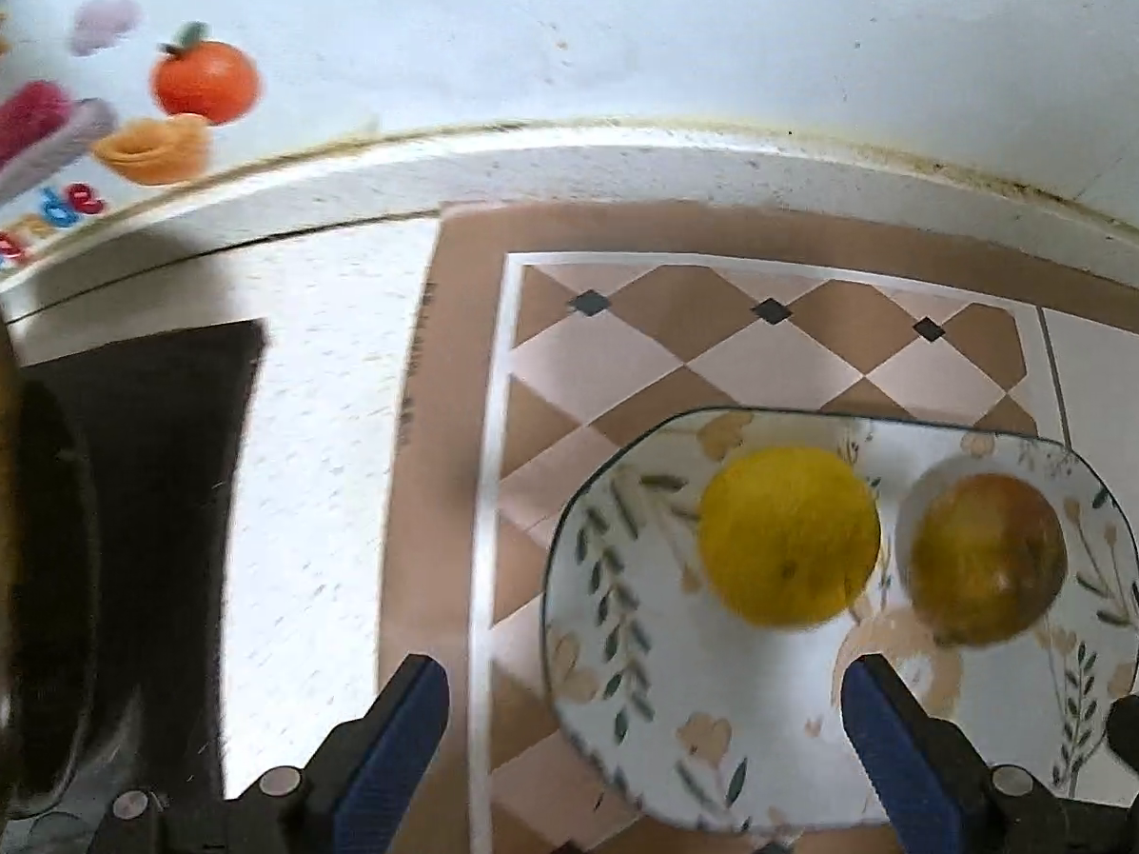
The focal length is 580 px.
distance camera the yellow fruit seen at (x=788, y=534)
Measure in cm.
around 17.5 cm
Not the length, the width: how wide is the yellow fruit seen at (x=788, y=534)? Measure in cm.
around 6.0 cm
